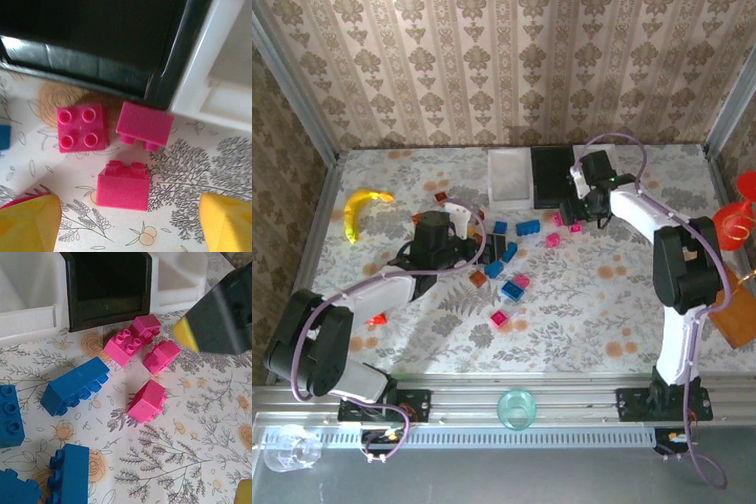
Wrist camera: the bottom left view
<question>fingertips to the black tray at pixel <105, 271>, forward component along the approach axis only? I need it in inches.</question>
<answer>about 13.2 inches</answer>
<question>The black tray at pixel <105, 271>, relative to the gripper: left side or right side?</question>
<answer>right</answer>
